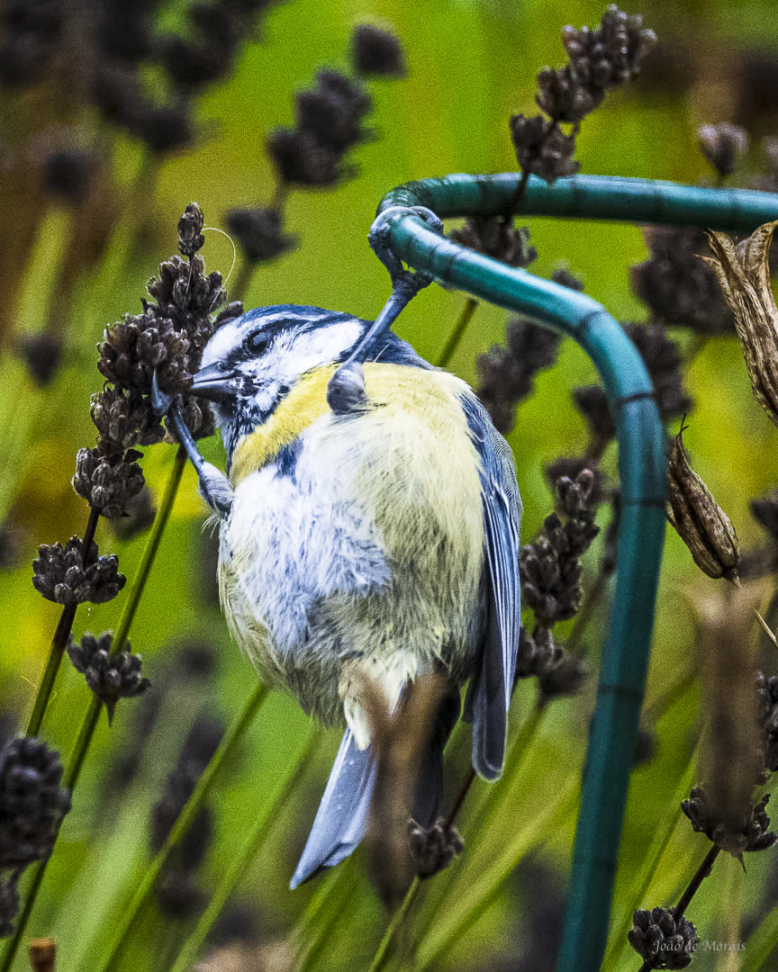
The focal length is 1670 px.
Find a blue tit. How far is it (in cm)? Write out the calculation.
Location: (366, 543)
Endpoints: (307, 309), (429, 824)
Apparent span = sqrt((429 - 307)^2 + (824 - 309)^2) = 529 px
Actual span: about 8.7 cm
Distance = focal length * actual span / apparent span = 1670 * 8.7 / 529 = 27.5 cm
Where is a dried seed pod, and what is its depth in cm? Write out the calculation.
Location: (701, 518)
Endpoints: (673, 440), (728, 579)
Apparent span = sqrt((728 - 673)^2 + (579 - 440)^2) = 149 px
Actual span: about 2.4 cm
Distance = focal length * actual span / apparent span = 1670 * 2.4 / 149 = 26.9 cm
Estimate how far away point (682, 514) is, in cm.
26.3
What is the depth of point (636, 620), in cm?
23.6
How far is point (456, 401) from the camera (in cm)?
28.0
